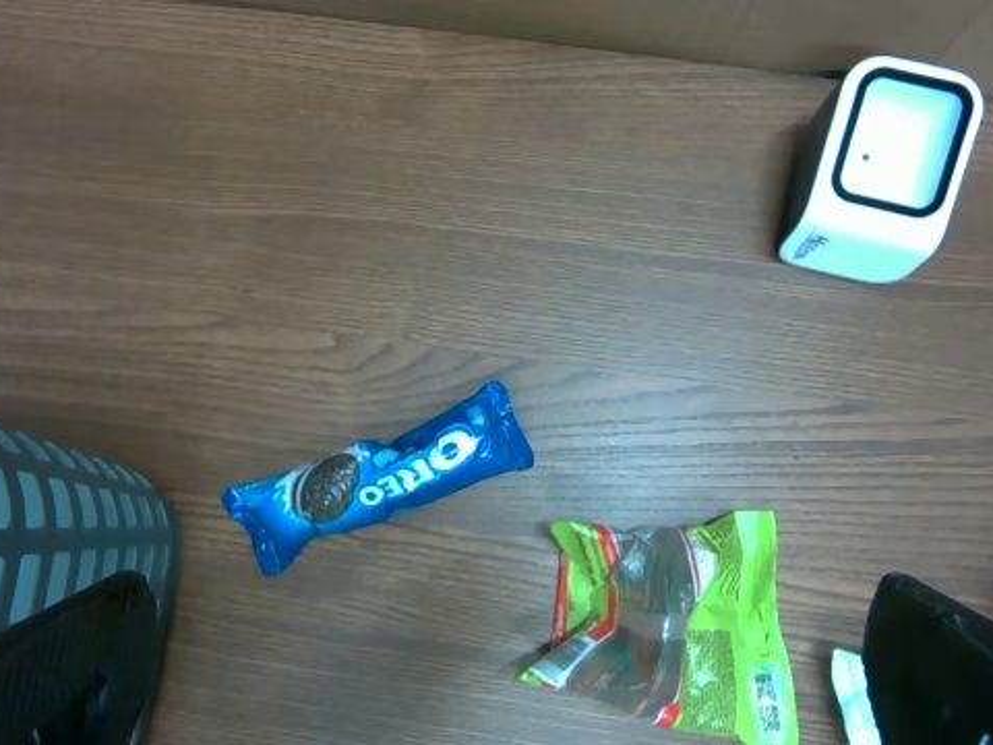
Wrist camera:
Q1. Is the packet at (667,644) right of the gripper or left of it?
A1. right

Q2. whats the distance gripper tips -> the small barcode at (555,665)
(Unit: mm) Number only.
A2. 333

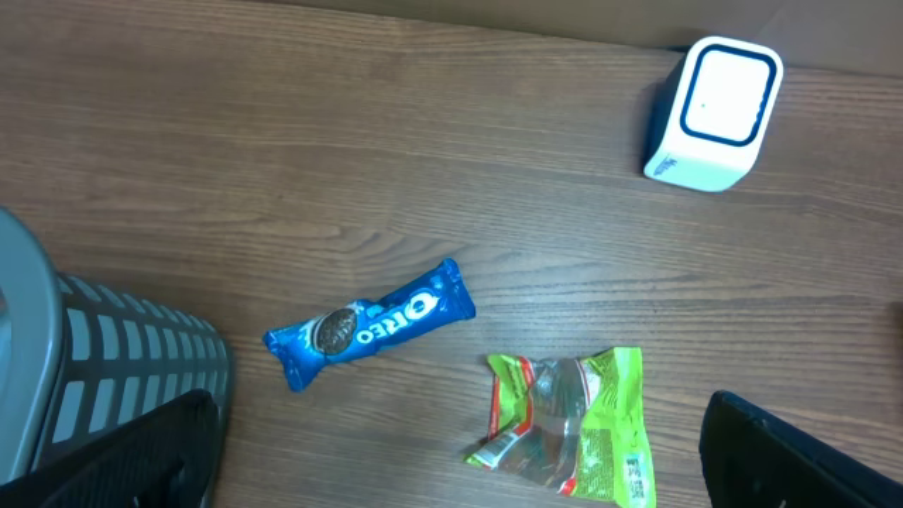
Q3. Is the packet at (569,442) right of the gripper or left of it?
A3. right

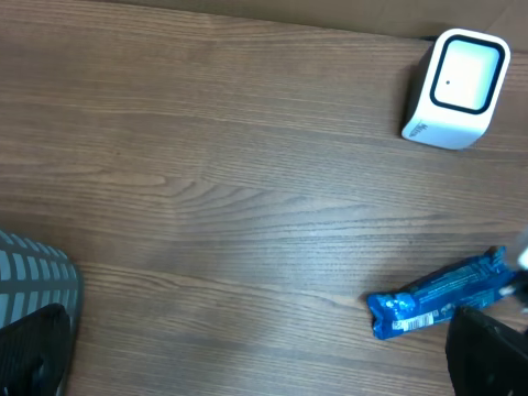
Q4. Is the blue packet at (465,284) right of the gripper or left of it?
A4. right

